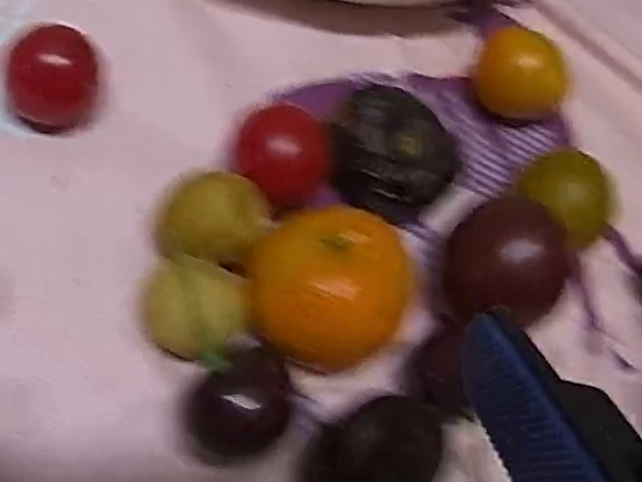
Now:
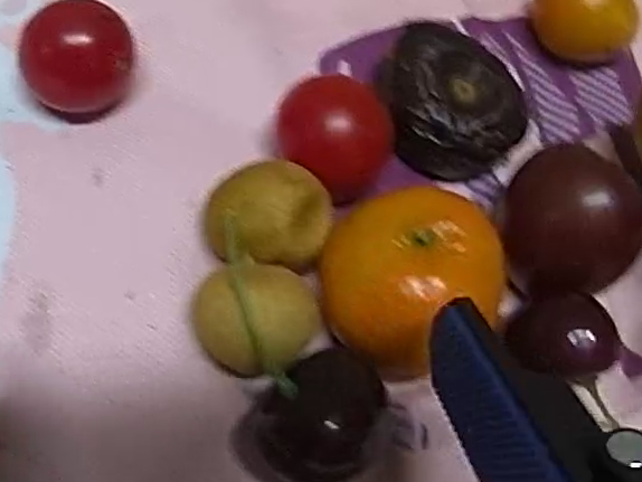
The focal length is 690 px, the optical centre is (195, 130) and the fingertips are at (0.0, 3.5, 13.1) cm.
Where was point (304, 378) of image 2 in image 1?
[237, 365]
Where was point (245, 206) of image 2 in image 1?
[189, 211]
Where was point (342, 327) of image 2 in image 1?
[265, 320]
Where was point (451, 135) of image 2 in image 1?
[389, 176]
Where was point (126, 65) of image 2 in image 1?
[95, 88]
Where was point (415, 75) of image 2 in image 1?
[361, 132]
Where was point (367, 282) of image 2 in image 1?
[288, 280]
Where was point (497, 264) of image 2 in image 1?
[408, 277]
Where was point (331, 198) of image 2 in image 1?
[269, 209]
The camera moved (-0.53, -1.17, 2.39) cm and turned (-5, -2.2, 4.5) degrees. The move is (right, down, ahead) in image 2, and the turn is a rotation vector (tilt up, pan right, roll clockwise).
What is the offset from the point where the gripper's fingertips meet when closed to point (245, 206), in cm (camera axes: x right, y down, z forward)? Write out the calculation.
Match in image 1: (189, 211)
Lens distortion: small
Without the rotation = (189, 211) rotated by (5, 2.2, -4.5) degrees = (219, 150)
Disparity in y = 150 − 206 = -56 px
Pixels from centre = 150 − 130 = 20 px
Depth = (focal length × move down − pixels from centre × move ahead) ÷ disparity = (690 × (-1.17) − 20 × 2.39) ÷ (-56) = (-807.3 − 47.8) ÷ (-56) = -855.1 ÷ (-56) = 15.3 cm
Right of the camera = (x − centre x) × depth ÷ focal length = (245 − 195) × 15.3 ÷ 690 = 1.1 cm
Down from the camera = (y − centre y) × depth ÷ focal length = (206 − 130) × 15.3 ÷ 690 = 1.7 cm
Offset = (right, down, depth) − fingertips = (1.1, 1.7, 15.3) − (0.0, 3.5, 13.1) = (1.1, -1.8, 2.2) cm
Is that point where the fingertips would close? no
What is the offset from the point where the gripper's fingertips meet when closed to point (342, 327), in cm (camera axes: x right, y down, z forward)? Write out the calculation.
Match in image 1: (265, 320)
Lens distortion: small
Without the rotation = (265, 320) rotated by (5, 2.2, -4.5) degrees = (302, 250)
Disparity in y = 250 − 327 = -77 px
Pixels from centre = 250 − 130 = 120 px
Depth = (focal length × move down − pixels from centre × move ahead) ÷ disparity = (690 × (-1.17) − 120 × 2.39) ÷ (-77) = (-807.3 − 286.8) ÷ (-77) = -1094.1 ÷ (-77) = 14.2 cm
Right of the camera ≈ 3.2 cm
Down from the camera ≈ 4.2 cm
Offset = (right, down, depth) − fingertips = (3.2, 4.2, 14.2) − (0.0, 3.5, 13.1) = (3.2, 0.7, 1.1) cm
Is that point where the fingertips would close? maybe
